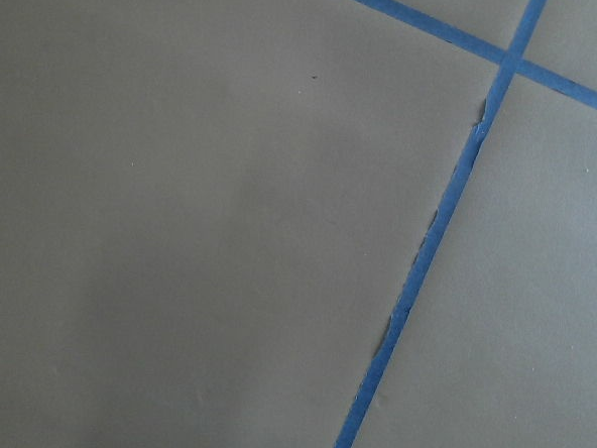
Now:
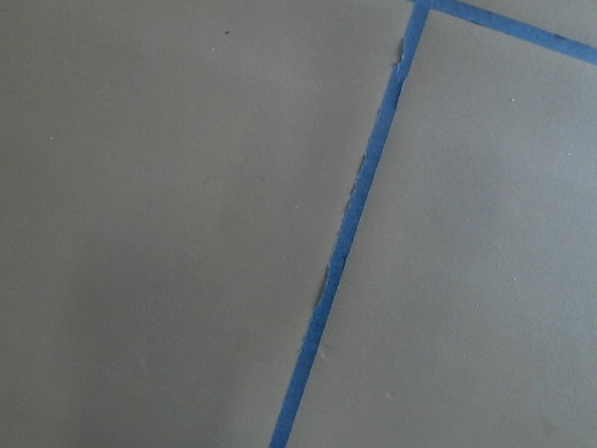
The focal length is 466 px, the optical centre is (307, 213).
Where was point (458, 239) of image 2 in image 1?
[520, 302]
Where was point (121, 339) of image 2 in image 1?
[180, 369]
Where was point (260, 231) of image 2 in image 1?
[327, 276]
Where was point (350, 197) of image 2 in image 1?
[419, 250]
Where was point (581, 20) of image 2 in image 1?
out of view
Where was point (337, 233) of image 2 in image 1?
[402, 285]
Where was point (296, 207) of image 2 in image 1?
[365, 255]
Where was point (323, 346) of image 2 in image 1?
[378, 395]
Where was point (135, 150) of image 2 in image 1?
[213, 185]
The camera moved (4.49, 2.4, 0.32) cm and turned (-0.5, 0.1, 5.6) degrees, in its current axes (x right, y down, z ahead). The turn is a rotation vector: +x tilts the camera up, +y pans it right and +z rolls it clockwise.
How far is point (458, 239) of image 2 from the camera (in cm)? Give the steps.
Same point in image 1: (520, 302)
Lens distortion: small
Without the rotation = (520, 302) rotated by (0.5, -0.1, -5.6) degrees = (526, 277)
Parallax in x = 526 - 458 = 68 px
Pixels from centre = 526 - 307 = 219 px
Depth = (focal length × move right - pixels from centre × move ahead) / parallax = (466 × 4.49 - 219 × 0.32) / 68 = (2092.34 - 70.08) / 68 = 2022.26 / 68 = 29.7 cm
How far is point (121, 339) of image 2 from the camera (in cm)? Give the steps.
Same point in image 1: (180, 369)
Lens distortion: small
Without the rotation = (180, 369) rotated by (0.5, -0.1, -5.6) degrees = (195, 376)
Parallax in x = 195 - 121 = 74 px
Pixels from centre = 195 - 307 = -112 px
Depth = (focal length × move right - pixels from centre × move ahead) / parallax = (466 × 4.49 - (-112) × 0.32) / 74 = (2092.34 - (-35.84)) / 74 = 2128.18 / 74 = 28.8 cm
